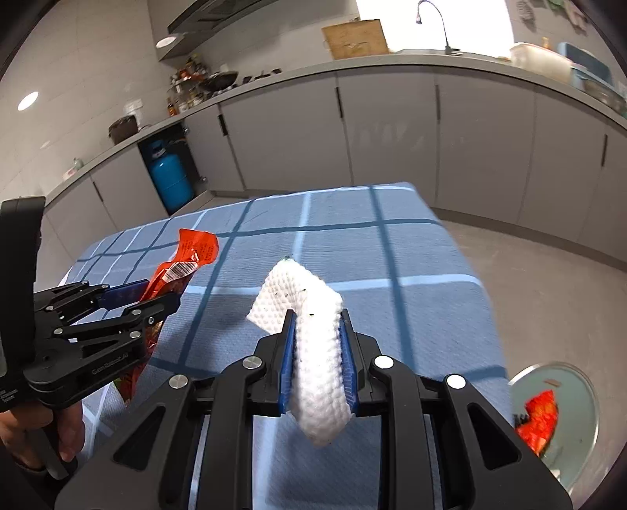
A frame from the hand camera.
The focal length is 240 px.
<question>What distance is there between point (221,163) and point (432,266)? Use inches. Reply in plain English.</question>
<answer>Point (221,163) and point (432,266) sit about 65.8 inches from each other.</answer>
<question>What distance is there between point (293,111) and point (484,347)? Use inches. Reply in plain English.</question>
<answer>Point (293,111) and point (484,347) sit about 48.0 inches from each other.</answer>
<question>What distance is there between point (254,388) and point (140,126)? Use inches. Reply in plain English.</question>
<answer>Point (254,388) and point (140,126) sit about 94.3 inches from each other.</answer>
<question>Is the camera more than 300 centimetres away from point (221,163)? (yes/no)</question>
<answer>no</answer>
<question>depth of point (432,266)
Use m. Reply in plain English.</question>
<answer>The camera sees point (432,266) at a depth of 0.229 metres.</answer>
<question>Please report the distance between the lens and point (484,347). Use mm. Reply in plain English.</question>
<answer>The depth of point (484,347) is 150 millimetres.</answer>
